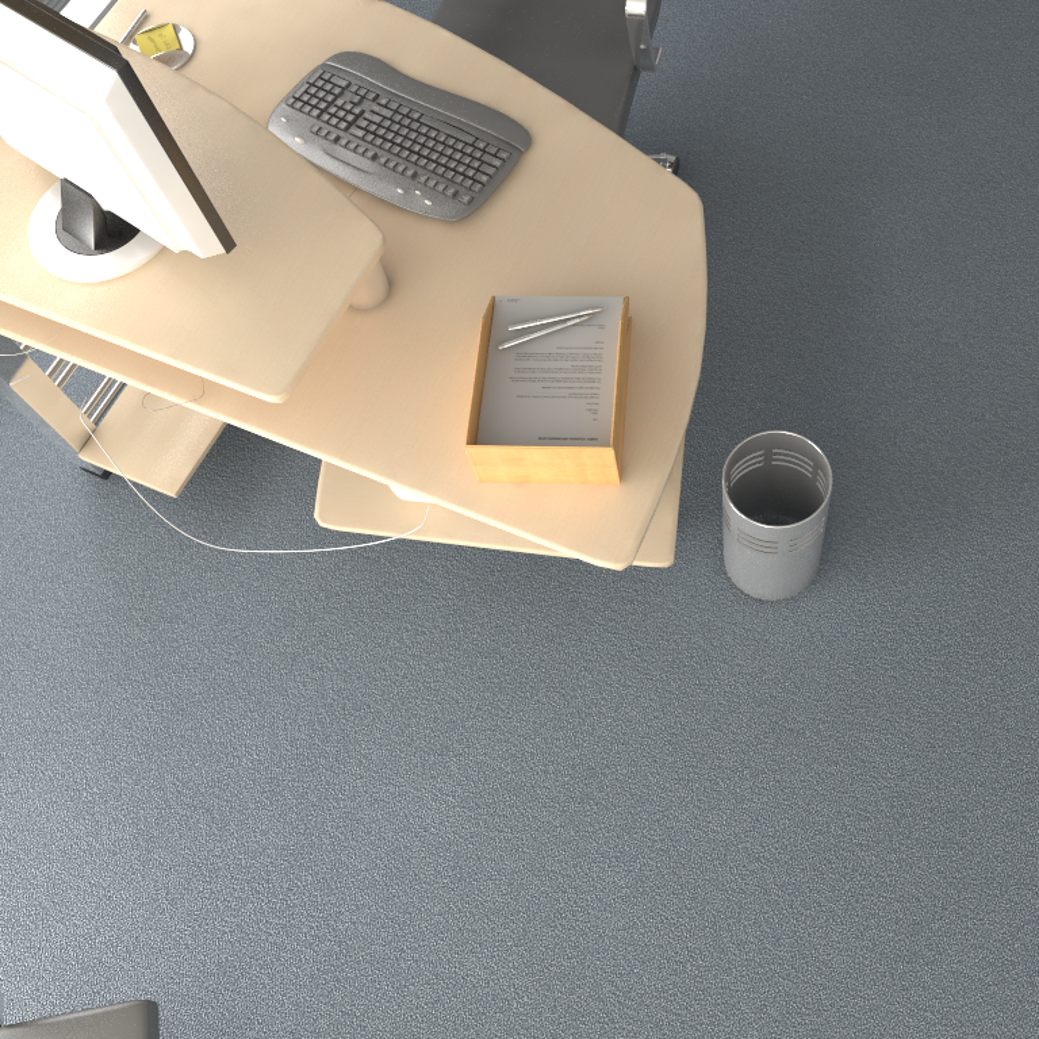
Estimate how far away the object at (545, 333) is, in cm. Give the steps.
Edge pixels: (498, 348), (593, 314)
Physical size ≈ 16.1 cm
Apparent size = √((593 - 498)² + (348 - 314)²) = 101 px
Focal length ≈ 1200 px
Distance from the camera = focal length × physical size / apparent size = 1200 × 16.1 / 101 = 191.3 cm
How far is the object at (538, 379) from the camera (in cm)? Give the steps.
Edge pixels: (548, 297), (548, 482)
Physical size ≈ 29.0 cm
Apparent size = 482 - 297 = 185 px
Distance from the camera = focal length × physical size / apparent size = 1200 × 29.0 / 185 = 188.1 cm
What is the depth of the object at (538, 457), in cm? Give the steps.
Edge pixels: (492, 301), (491, 482)
Physical size ≈ 28.9 cm
Apparent size = √((492 - 491)² + (482 - 301)²) = 181 px
Distance from the camera = focal length × physical size / apparent size = 1200 × 28.9 / 181 = 191.6 cm
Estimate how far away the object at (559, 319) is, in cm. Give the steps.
Edge pixels: (508, 329), (602, 308)
Physical size ≈ 15.4 cm
Apparent size = √((602 - 508)² + (329 - 308)²) = 96 px
Distance from the camera = focal length × physical size / apparent size = 1200 × 15.4 / 96 = 192.5 cm
